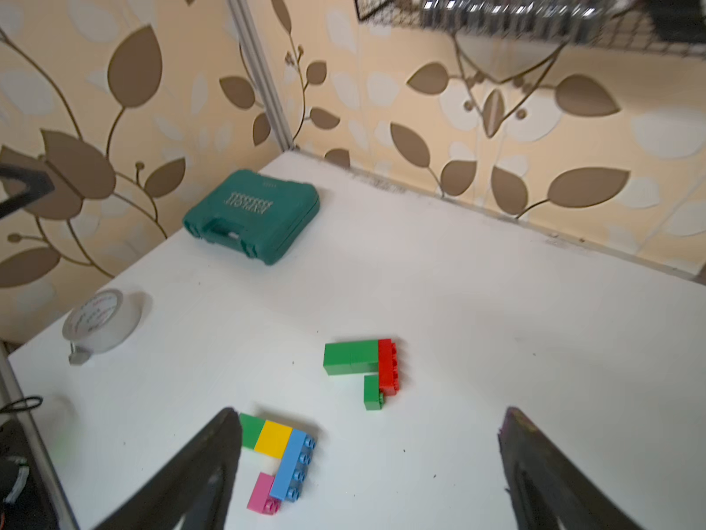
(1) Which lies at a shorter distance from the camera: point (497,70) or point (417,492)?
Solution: point (417,492)
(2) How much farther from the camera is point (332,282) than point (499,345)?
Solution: roughly 5.0 inches
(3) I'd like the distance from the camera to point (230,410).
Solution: roughly 3.8 inches
